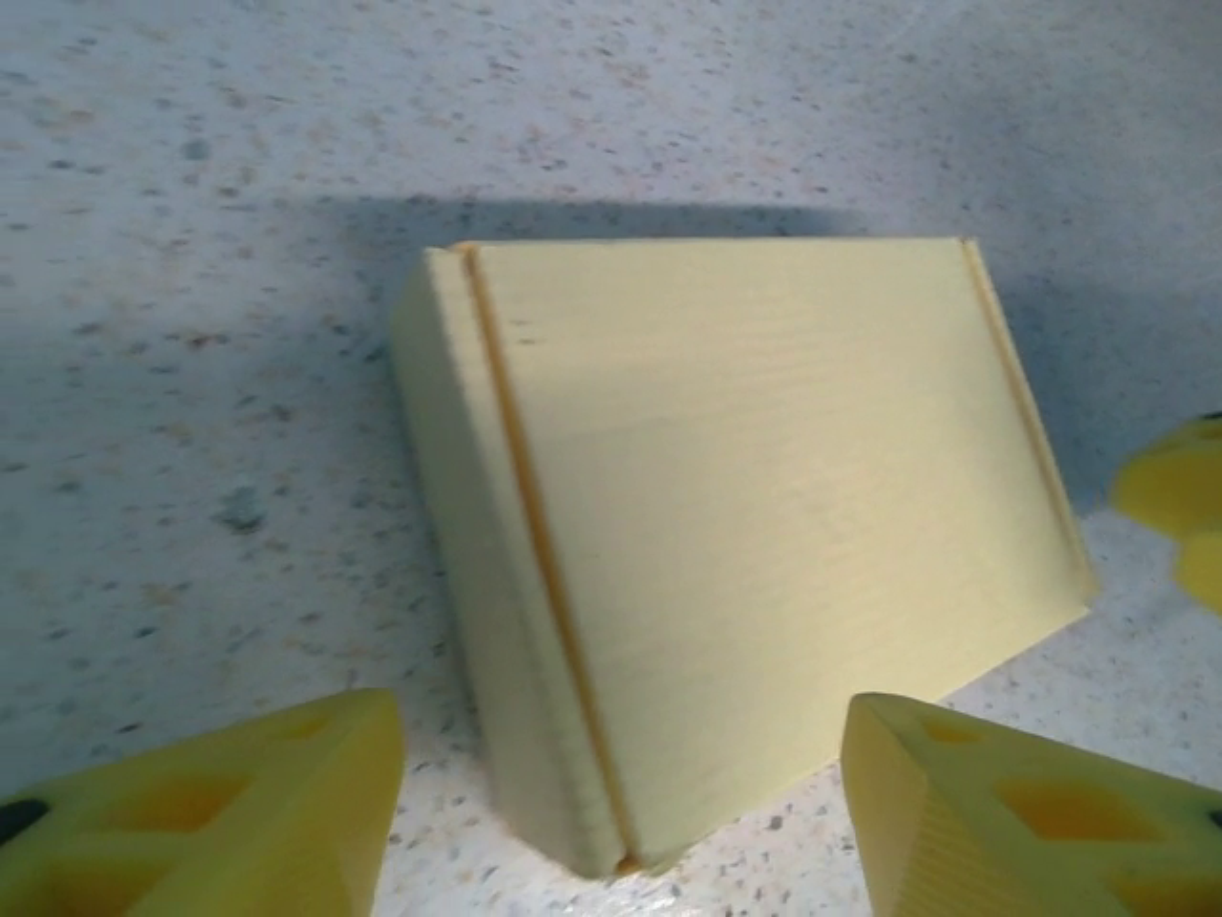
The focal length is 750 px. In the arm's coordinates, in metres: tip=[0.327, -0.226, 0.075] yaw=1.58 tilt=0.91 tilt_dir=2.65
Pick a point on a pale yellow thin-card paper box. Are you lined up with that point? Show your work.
Pale yellow thin-card paper box: pixel (745, 488)
Spot straight below the gripper: (536, 721)
Error right in the image ≈ 0.038 m
Error up in the image ≈ 0.041 m
Image right, in the arm's axes = (cos(yaw), sin(yaw)) = (cos(1.58), sin(1.58)) = (-0.009, 1.000)
Image up, in the arm's axes = (-sin(yaw), cos(yaw)) = (-1.000, -0.009)
Move = error right × image right + error up × image up = 0.038 × (-0.009, 1.000) + 0.041 × (-1.000, -0.009) = (-0.041, 0.038) m
Goal = tip + move = (0.327, -0.226) + (-0.041, 0.038) = (0.286, -0.188) m
Distance to move = √((-0.041)² + 0.038²) = 0.056 m
Lined up (within 0.02 m)? 0.056 ≥ 0.02, so no
